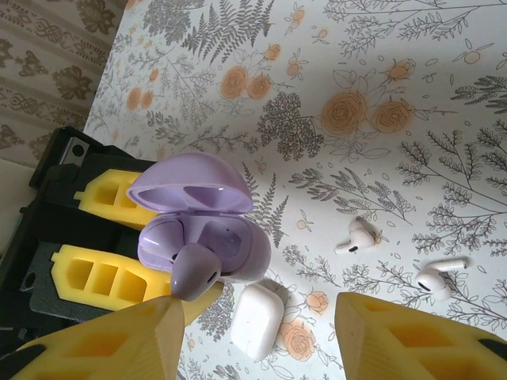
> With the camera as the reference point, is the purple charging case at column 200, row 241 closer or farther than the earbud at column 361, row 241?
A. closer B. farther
A.
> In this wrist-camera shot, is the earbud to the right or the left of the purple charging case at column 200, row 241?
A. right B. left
A.
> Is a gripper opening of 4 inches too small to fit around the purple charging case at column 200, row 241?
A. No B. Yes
A.
